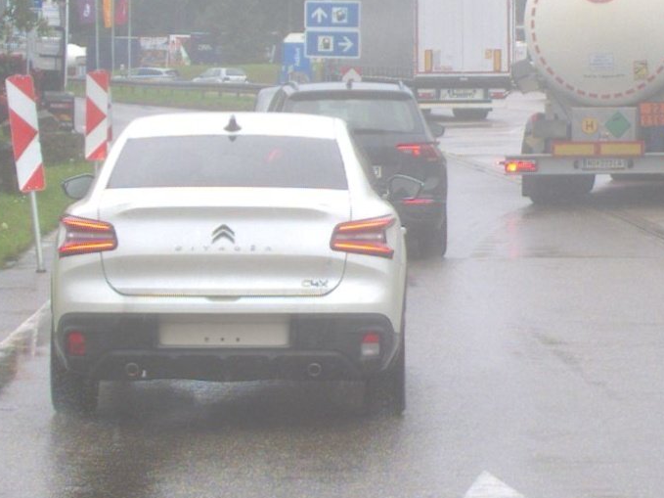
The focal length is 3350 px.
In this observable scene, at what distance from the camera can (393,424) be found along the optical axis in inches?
624

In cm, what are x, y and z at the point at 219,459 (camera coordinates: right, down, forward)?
(-52, 97, 1554)

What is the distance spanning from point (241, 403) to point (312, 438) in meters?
0.37

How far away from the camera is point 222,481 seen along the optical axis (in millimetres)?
15470

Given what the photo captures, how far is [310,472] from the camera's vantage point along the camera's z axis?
612 inches

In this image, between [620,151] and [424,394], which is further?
[620,151]

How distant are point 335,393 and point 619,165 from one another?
25.1 metres

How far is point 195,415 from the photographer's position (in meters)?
15.6

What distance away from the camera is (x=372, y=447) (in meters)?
15.6

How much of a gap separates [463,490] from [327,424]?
0.96m

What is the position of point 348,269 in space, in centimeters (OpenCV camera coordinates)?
(8, 10, 1564)

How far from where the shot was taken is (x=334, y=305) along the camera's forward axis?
15612mm

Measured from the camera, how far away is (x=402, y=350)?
15.7m

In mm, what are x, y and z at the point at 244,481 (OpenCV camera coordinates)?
(-400, 1069, 15517)

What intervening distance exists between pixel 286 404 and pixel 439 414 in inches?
29.8

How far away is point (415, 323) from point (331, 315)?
1.52 feet

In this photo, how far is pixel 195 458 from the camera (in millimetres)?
15464

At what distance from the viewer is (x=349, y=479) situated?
51.0 feet

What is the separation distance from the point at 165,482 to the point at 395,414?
3.39 meters
